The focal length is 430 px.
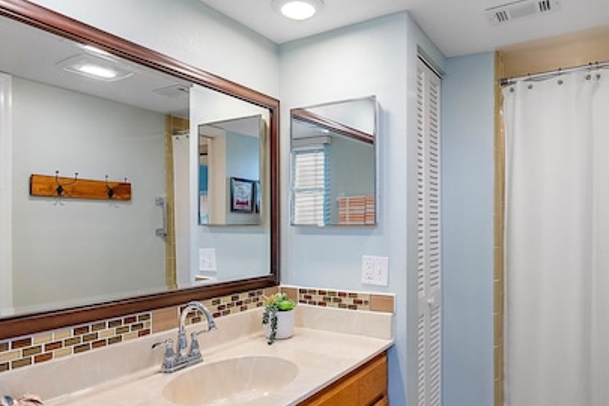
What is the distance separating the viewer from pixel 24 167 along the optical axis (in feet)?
4.23

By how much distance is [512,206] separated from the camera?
7.37 feet

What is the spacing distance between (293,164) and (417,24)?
85 centimetres

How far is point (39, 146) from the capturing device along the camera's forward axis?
1.33 m

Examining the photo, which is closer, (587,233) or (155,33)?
(155,33)

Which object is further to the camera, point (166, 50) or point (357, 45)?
point (357, 45)

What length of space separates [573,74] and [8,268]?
250 cm

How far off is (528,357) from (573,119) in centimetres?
126

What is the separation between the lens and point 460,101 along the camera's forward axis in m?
2.33

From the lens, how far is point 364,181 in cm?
188

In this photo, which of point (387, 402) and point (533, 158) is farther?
point (533, 158)

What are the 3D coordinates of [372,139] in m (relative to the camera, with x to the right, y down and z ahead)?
(0.30, -0.27, 1.86)

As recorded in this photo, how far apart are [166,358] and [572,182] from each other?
206 cm

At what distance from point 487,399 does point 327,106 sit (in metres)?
1.73

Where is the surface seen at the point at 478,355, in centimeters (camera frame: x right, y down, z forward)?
(94, 82, 219)

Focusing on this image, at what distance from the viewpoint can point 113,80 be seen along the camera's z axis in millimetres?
1519

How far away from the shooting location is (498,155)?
2.25 meters

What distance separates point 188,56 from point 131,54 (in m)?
0.26

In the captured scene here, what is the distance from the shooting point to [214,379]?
1.57 m

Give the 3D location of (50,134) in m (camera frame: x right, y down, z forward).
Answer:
(-0.76, -0.20, 1.36)

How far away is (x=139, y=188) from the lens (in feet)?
5.17
